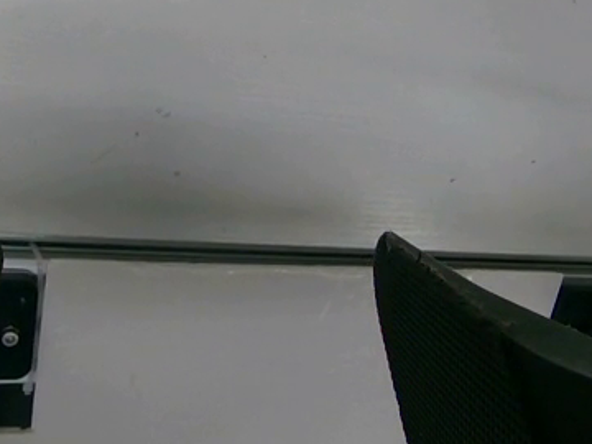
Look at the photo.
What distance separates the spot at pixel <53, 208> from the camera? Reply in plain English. From the lens, the spot at pixel <53, 208> is about 38 cm away.
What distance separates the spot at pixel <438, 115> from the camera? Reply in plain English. From the lens, the spot at pixel <438, 115> is about 46 cm away.
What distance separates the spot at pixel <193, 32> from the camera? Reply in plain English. From the lens, the spot at pixel <193, 32> is about 37 cm away.
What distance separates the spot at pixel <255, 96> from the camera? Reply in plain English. From the lens, the spot at pixel <255, 96> is about 40 cm away.
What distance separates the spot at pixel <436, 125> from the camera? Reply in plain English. From the lens, the spot at pixel <436, 125> is about 46 cm away.
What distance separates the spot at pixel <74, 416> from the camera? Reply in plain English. From the lens, the spot at pixel <74, 416> is about 43 cm away.
